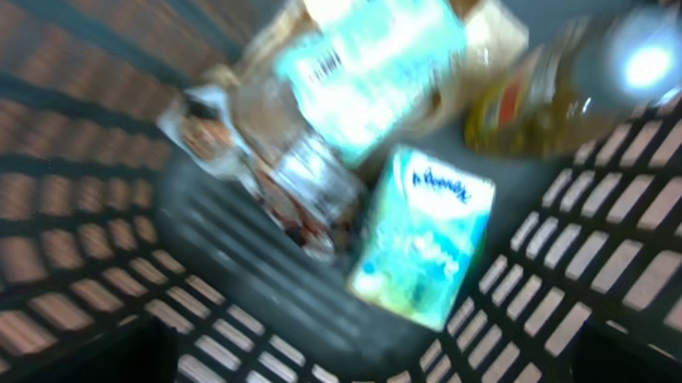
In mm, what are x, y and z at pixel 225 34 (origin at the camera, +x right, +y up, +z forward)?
(-73, 99, 263)

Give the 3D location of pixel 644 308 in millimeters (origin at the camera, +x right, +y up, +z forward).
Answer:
(118, -45, 151)

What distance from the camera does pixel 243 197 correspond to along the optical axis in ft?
0.997

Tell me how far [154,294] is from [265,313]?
8.1 centimetres

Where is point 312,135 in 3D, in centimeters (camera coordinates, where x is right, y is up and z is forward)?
(-1.8, 3.5, 26.0)

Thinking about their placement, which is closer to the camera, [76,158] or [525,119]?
[525,119]

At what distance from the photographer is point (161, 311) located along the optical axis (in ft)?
0.785

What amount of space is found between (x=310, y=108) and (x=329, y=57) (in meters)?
0.033

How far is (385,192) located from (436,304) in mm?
57

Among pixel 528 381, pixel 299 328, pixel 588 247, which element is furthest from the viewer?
pixel 299 328

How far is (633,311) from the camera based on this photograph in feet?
0.509

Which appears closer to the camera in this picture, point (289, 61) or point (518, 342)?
point (518, 342)

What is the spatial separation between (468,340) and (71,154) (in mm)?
244

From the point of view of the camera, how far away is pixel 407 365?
28.6 cm

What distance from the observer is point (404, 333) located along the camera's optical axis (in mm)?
301

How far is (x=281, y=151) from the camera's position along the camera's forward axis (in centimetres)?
26.5

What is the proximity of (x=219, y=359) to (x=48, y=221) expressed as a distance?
0.115 meters

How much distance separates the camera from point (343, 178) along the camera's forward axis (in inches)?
10.52

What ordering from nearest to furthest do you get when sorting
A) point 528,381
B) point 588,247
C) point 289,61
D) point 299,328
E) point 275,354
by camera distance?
1. point 528,381
2. point 588,247
3. point 289,61
4. point 275,354
5. point 299,328

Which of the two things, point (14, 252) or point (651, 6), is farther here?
point (651, 6)

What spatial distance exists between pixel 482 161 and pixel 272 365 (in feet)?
0.655

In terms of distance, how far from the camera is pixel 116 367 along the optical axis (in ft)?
0.252

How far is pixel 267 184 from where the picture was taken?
0.276 meters
